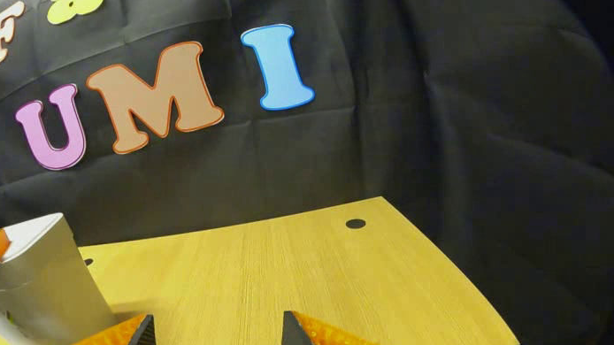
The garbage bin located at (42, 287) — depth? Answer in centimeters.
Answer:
22.7 centimeters
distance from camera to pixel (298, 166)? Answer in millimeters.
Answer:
885 millimeters
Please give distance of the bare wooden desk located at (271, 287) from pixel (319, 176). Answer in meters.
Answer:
0.457 meters
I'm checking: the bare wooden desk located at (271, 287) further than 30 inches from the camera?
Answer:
No
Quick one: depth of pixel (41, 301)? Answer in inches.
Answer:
8.6 inches
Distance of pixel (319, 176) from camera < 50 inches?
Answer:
Yes
